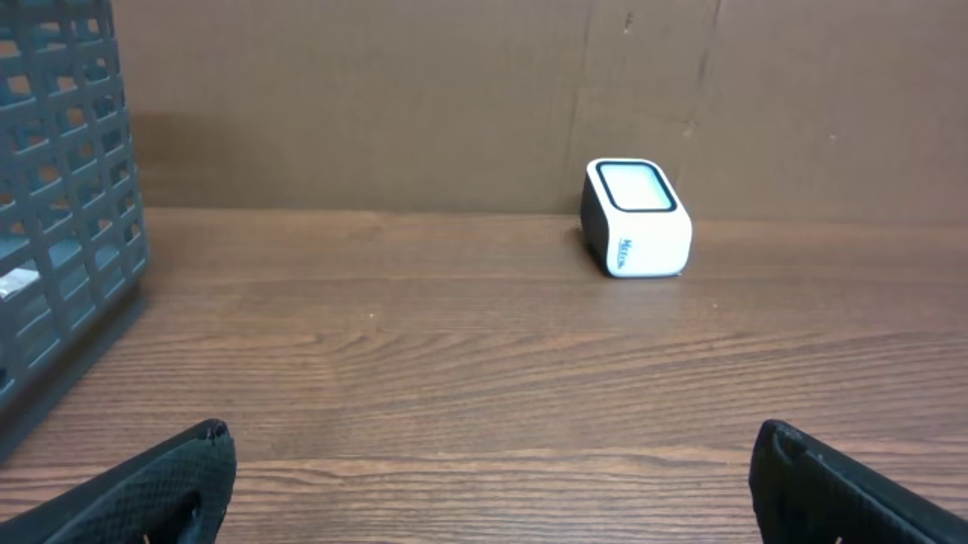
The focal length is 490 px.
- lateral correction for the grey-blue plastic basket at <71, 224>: Left
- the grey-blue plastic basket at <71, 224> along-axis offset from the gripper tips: 211 millimetres
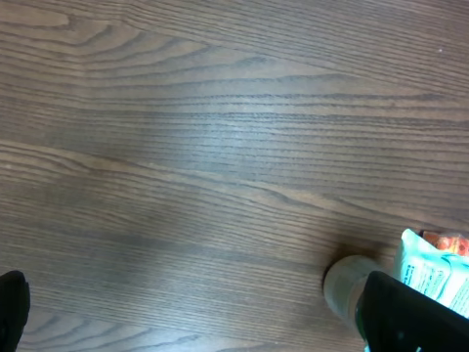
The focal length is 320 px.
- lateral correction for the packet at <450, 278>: Right
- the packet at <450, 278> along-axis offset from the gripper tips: 94 millimetres
